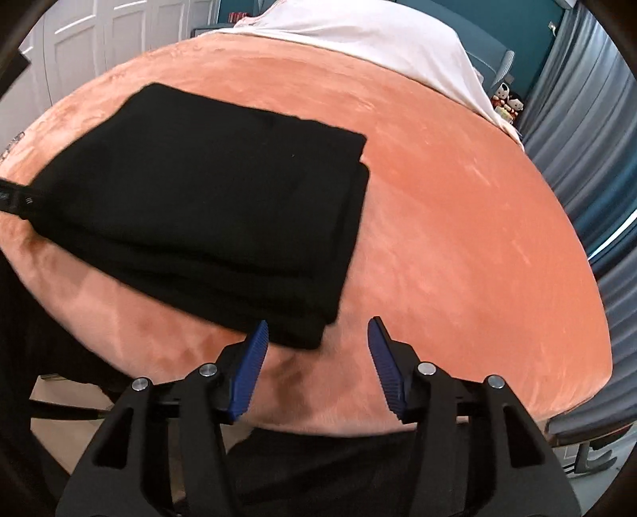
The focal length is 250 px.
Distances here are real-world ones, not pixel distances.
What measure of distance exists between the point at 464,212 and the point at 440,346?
166mm

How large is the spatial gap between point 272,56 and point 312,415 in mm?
662

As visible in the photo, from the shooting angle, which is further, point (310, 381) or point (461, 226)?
point (461, 226)

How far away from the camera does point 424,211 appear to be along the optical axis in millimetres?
211

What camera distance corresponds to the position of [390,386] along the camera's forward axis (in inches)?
2.91

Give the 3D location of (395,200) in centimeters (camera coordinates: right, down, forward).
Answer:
(7.1, -5.4, 20.7)

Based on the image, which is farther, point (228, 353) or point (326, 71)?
point (326, 71)

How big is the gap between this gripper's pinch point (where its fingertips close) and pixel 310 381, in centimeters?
3.0

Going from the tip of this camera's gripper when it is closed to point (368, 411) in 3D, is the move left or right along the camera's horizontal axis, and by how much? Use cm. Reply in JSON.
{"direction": "right", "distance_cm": 2.9}

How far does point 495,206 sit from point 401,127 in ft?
0.597

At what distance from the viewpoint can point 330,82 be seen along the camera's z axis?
36.4 cm

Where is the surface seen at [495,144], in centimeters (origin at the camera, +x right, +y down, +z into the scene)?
(50.6, -32.7, 49.7)

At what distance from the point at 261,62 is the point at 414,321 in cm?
54.1

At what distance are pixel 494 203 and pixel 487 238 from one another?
101 mm

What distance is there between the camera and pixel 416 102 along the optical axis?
44.3cm

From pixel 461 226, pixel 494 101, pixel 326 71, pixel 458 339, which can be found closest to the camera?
pixel 458 339

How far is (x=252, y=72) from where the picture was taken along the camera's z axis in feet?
1.076

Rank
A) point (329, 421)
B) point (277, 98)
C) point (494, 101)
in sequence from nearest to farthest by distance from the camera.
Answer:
point (329, 421) < point (277, 98) < point (494, 101)

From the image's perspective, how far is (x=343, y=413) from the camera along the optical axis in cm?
11.4

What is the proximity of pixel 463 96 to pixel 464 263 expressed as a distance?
1.026m

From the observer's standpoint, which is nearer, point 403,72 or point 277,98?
point 277,98

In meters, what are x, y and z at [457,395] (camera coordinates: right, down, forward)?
(0.043, 0.041, 0.058)

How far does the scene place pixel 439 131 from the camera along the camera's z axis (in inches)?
14.35

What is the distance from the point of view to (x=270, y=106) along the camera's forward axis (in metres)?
0.253

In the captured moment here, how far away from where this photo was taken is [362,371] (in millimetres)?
128

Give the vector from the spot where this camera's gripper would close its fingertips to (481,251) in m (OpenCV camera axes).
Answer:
(0.166, -0.046, 0.078)

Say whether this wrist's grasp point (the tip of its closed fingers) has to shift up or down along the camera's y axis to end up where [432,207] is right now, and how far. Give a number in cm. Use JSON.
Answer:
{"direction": "up", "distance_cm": 8.9}
